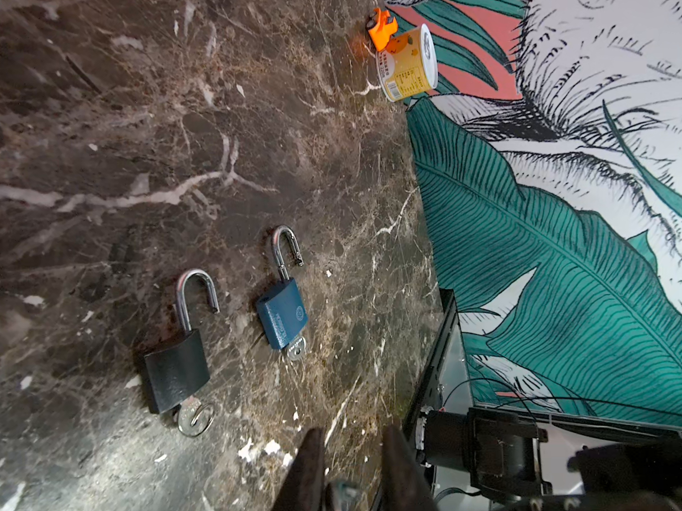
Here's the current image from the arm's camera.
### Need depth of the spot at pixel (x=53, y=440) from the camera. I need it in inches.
It's about 5.4 in away.

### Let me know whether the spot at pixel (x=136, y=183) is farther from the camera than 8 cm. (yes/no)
Yes.

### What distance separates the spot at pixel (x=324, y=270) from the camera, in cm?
It's about 30.7 cm away.

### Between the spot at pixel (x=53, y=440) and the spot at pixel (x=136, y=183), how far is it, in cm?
11.0 cm or so.

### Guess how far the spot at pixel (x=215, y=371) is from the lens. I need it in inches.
Estimated at 8.0 in.

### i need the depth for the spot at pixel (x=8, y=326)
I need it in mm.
Estimated at 129 mm.

